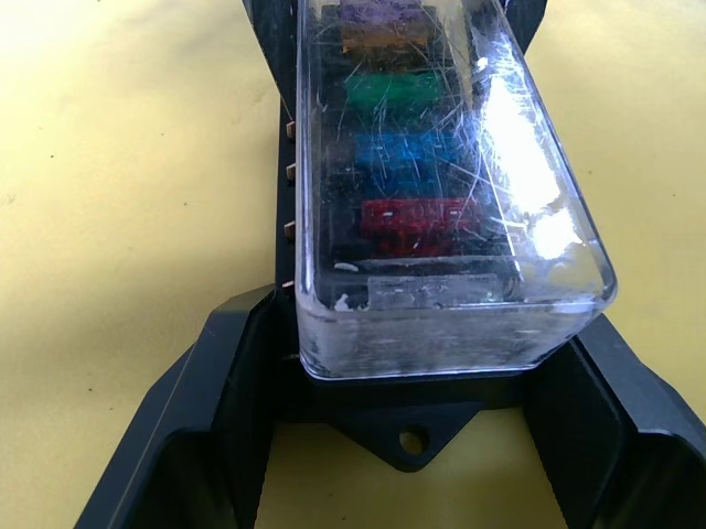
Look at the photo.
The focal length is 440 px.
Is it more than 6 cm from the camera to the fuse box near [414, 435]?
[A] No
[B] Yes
[B]
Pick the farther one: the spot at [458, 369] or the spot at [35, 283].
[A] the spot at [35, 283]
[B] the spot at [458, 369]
[A]
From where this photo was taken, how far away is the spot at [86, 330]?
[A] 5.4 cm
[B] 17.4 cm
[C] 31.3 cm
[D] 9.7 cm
[D]
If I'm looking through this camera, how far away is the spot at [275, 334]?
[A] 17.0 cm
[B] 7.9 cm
[B]
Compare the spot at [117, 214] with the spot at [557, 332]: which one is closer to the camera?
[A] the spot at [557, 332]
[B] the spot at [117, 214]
[A]
